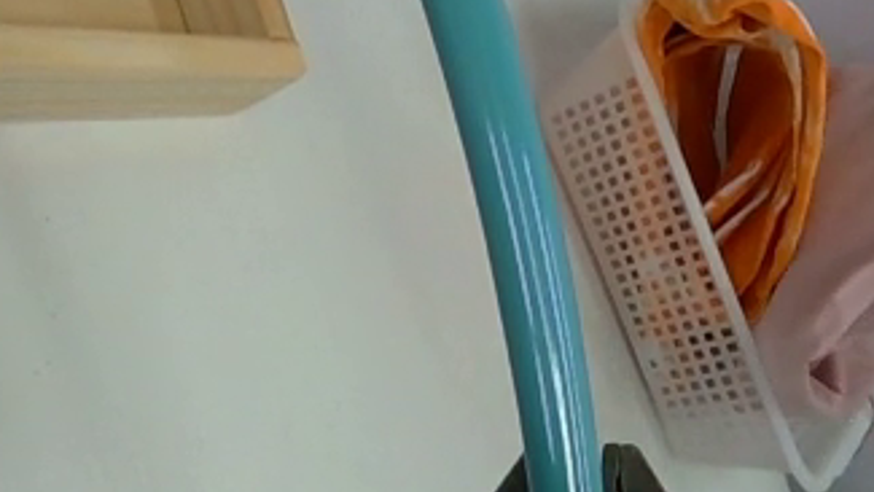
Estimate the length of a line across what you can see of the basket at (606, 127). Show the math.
True size: about 30.6 cm
Opposite edges: (577, 69), (803, 487)
Size in the image = sqrt((803 - 577)^2 + (487 - 69)^2) = 475 px
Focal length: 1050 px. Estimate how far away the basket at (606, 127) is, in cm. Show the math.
Depth = focal length * true size / size in the image = 1050 * 30.6 / 475 = 67.6 cm
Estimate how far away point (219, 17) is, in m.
0.459
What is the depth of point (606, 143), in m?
0.678
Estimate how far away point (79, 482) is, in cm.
37.9
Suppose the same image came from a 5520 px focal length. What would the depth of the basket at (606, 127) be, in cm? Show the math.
Depth = focal length * true size / size in the image = 5520 * 30.6 / 475 = 355.6 cm
